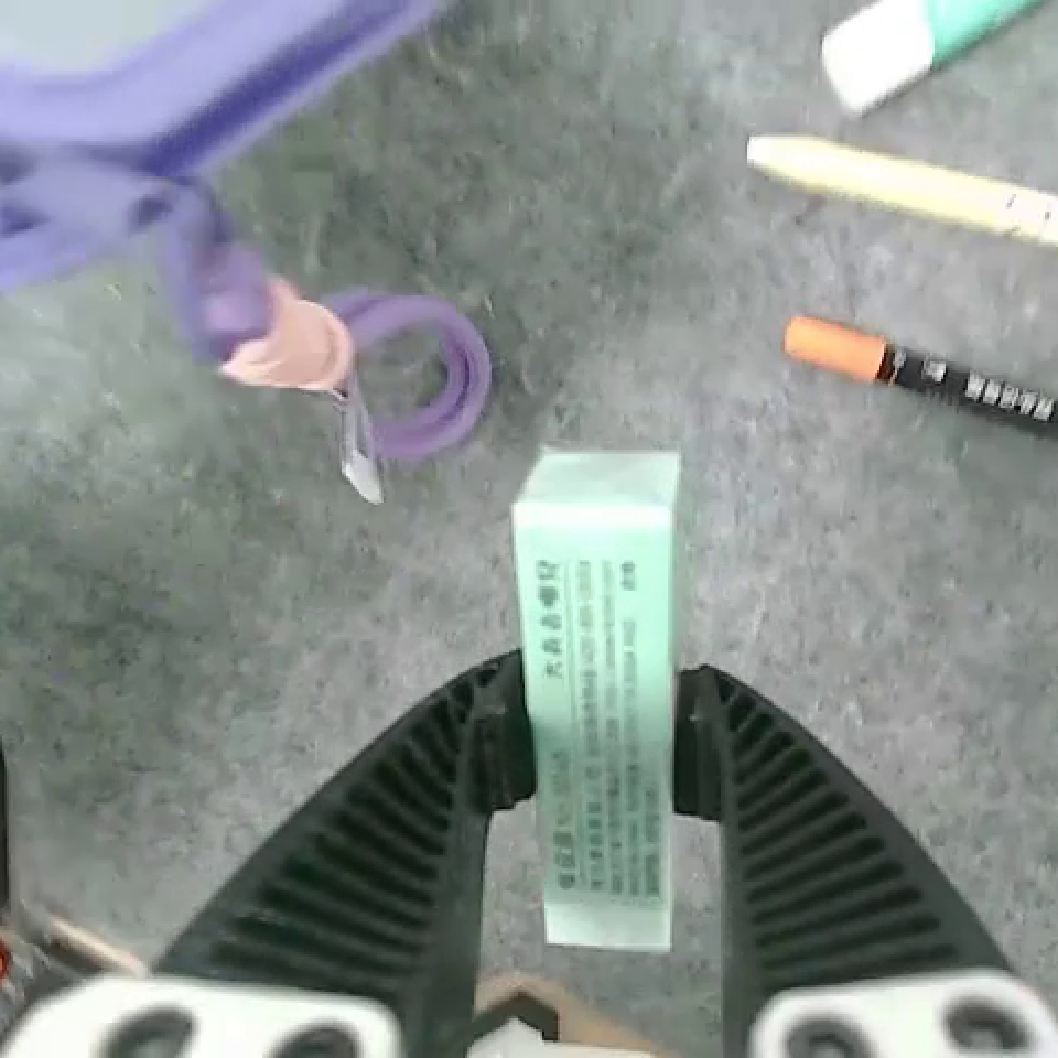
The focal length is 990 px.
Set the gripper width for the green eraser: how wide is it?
1.8 cm
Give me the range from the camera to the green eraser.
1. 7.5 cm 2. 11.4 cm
2.
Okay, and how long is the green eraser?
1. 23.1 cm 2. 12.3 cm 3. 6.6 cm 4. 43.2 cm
3.
